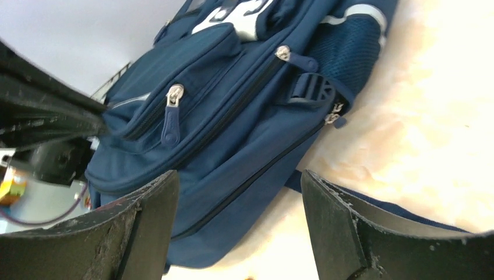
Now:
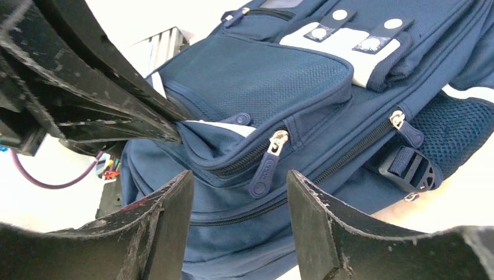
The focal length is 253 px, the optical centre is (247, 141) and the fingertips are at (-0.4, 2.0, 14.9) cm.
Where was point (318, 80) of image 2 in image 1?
[206, 43]
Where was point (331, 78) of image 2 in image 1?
[213, 37]
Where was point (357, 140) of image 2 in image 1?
[252, 79]
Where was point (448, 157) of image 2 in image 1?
[346, 71]
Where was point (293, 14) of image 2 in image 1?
[201, 9]
